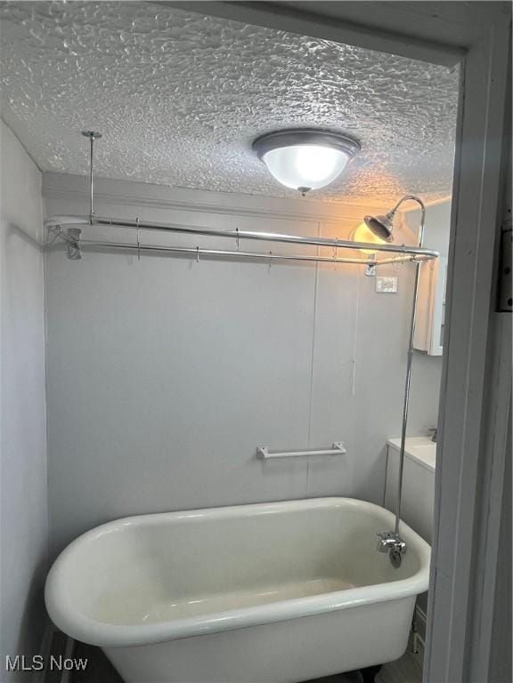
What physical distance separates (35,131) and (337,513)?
2230 millimetres

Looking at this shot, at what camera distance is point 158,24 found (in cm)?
80

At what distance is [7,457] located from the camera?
1323 millimetres

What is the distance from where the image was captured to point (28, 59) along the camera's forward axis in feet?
3.09

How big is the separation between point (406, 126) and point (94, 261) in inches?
56.4

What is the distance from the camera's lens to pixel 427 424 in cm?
251

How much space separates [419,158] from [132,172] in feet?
3.88

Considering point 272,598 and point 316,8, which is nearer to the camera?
point 316,8

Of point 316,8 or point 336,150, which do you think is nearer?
point 316,8

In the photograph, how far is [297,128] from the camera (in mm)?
1287

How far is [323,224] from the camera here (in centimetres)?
224

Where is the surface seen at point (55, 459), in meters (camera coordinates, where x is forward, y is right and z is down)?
(1.99, -0.97, 0.57)

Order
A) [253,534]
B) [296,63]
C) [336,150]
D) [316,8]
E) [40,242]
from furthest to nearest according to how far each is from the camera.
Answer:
[253,534], [40,242], [336,150], [296,63], [316,8]

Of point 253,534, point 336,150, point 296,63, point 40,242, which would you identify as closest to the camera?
point 296,63

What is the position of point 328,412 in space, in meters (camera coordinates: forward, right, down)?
(2.34, 0.41, 0.40)

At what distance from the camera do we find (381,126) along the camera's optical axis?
1.24m

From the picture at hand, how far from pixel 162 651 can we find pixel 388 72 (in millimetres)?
1875

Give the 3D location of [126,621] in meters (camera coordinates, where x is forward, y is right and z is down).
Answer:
(1.83, -0.58, 1.25)

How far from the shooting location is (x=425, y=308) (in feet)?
7.70

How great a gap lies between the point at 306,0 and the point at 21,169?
1384mm

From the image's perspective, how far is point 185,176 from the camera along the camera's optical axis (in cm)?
184

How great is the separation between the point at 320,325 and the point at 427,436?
3.21 ft

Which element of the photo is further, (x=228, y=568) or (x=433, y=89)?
(x=228, y=568)
